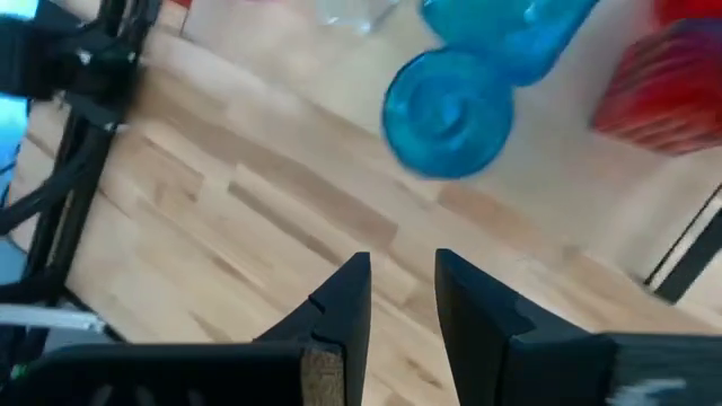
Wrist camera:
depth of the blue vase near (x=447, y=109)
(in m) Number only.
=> 0.152
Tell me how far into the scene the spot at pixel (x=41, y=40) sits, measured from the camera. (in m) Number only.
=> 0.423
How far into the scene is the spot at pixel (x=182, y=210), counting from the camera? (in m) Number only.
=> 0.528
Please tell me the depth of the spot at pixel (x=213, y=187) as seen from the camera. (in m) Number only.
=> 0.506
